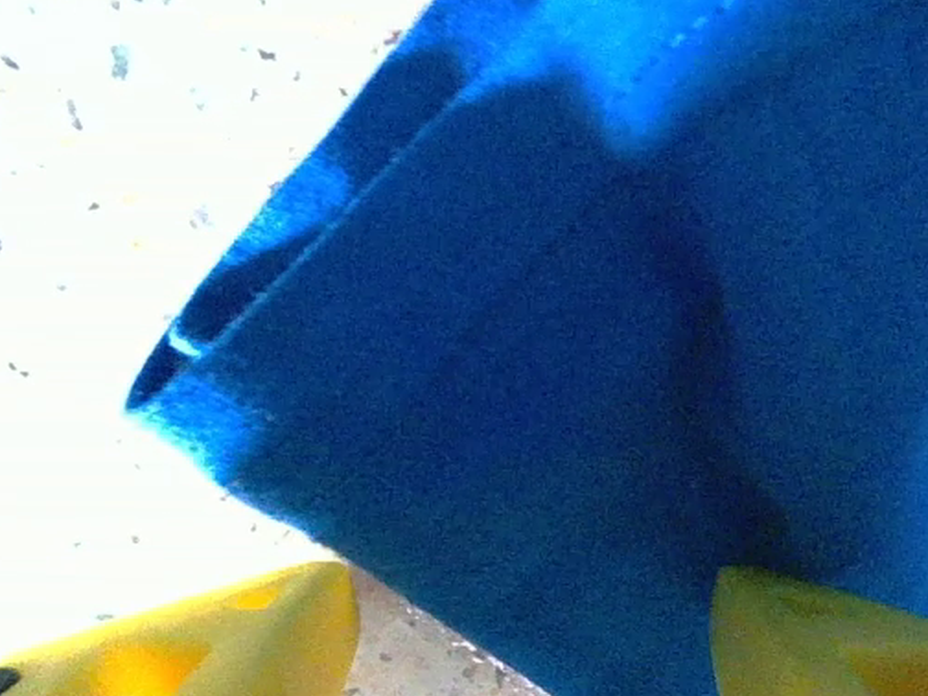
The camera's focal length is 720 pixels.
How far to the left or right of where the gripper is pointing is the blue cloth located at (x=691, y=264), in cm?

Something like 1.8 centimetres right.

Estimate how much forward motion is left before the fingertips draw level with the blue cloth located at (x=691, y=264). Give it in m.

Still 0.006 metres.

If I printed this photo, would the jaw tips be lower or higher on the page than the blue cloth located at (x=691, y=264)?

The jaw tips are lower in the photo.

